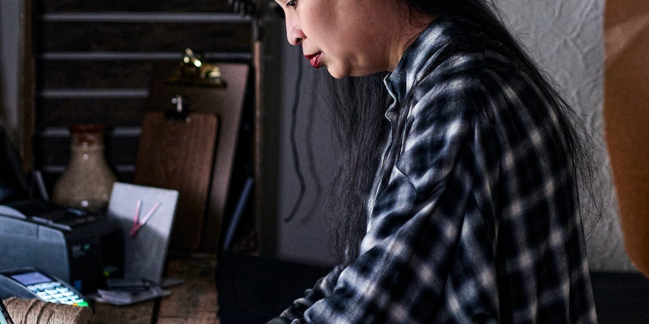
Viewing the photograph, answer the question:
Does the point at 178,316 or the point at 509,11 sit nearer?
the point at 178,316

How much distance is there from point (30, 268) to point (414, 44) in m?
1.30

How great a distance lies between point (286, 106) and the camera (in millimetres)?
3045

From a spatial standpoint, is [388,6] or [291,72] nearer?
[388,6]

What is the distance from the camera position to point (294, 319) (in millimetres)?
1590

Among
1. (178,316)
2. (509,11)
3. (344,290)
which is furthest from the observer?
(509,11)

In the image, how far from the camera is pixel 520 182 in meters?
1.31

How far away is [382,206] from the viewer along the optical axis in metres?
1.34

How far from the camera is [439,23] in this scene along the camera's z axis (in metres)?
1.43

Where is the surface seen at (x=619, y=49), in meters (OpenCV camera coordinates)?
(0.75, -0.29, 2.78)

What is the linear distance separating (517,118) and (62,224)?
1465 mm

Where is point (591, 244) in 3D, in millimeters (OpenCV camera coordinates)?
(721, 224, 2944)

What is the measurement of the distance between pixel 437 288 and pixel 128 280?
1.50 metres

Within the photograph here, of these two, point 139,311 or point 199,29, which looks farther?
point 199,29

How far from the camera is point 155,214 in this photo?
2777mm

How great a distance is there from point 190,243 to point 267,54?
0.57 m

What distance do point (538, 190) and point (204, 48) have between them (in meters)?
1.91

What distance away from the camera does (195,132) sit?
3.02 meters

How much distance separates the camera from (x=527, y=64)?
1417mm

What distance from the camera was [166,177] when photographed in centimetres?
304

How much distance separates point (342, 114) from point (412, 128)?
45cm

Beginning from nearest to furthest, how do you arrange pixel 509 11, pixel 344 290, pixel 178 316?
pixel 344 290 < pixel 178 316 < pixel 509 11

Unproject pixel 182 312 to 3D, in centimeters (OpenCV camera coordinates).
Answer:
(-32, 34, 244)
